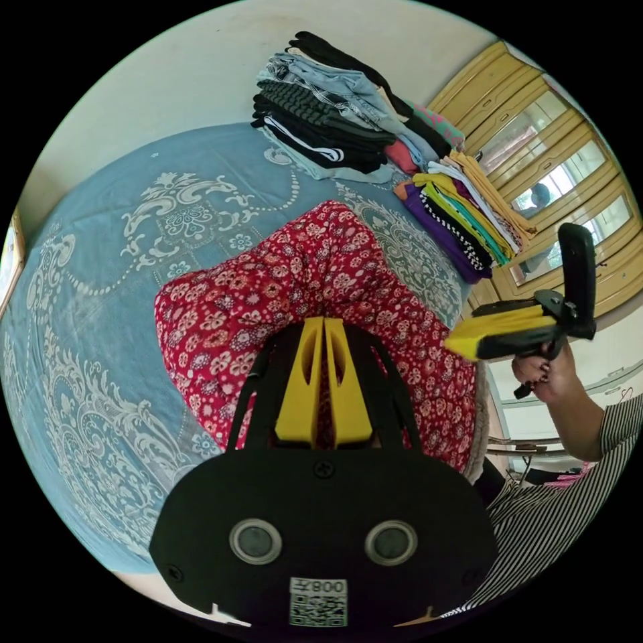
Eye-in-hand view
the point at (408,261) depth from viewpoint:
19.0 in
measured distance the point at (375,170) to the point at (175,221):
26.5 in
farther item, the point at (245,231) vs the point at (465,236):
the point at (465,236)
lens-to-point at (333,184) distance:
18.7 in
